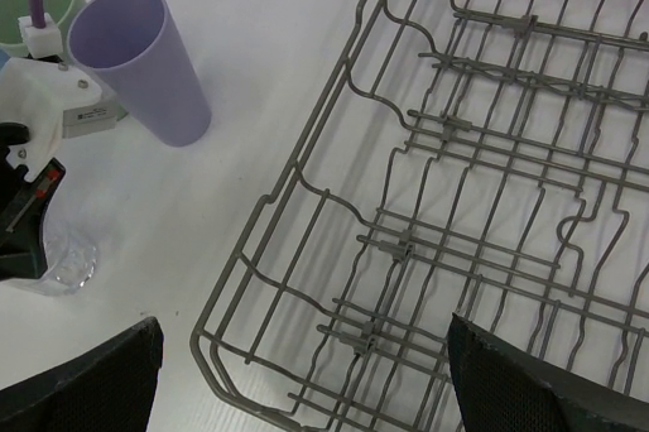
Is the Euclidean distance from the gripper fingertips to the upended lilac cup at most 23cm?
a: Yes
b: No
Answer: b
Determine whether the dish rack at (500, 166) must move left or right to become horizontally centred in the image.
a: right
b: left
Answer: b
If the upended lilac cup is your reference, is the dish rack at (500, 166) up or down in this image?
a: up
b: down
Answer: b
